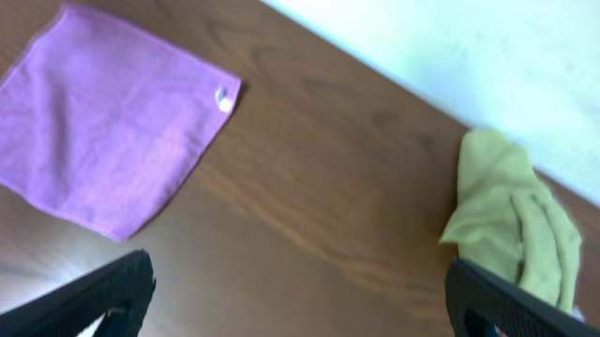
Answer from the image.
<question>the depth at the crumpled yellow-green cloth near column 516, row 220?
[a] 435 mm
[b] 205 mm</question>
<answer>[a] 435 mm</answer>
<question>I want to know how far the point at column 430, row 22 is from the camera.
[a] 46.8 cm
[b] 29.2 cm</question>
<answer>[a] 46.8 cm</answer>
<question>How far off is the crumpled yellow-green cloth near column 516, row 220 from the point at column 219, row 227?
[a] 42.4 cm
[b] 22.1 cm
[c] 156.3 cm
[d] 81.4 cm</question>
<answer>[a] 42.4 cm</answer>
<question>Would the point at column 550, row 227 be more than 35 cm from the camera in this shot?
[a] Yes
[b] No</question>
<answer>[a] Yes</answer>
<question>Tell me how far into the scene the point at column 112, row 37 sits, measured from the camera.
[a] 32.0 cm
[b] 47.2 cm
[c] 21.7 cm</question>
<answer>[b] 47.2 cm</answer>
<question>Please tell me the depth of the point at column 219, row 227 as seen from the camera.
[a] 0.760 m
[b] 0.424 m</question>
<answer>[b] 0.424 m</answer>
